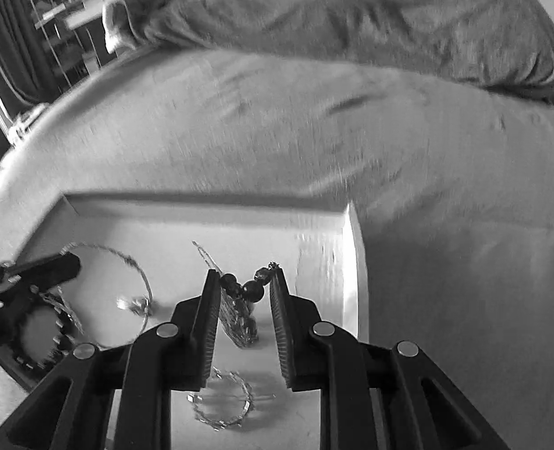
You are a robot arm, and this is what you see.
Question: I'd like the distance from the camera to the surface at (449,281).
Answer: 18.6 cm

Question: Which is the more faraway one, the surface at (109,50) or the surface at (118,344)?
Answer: the surface at (109,50)

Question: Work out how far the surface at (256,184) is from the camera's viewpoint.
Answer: 26.9 cm

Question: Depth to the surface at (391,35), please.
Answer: 49.5 cm

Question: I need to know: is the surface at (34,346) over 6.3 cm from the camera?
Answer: yep

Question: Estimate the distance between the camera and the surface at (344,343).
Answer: 7.6 cm

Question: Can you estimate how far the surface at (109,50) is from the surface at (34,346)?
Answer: 89.6 cm

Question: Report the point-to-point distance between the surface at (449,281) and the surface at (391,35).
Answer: 59.0 cm

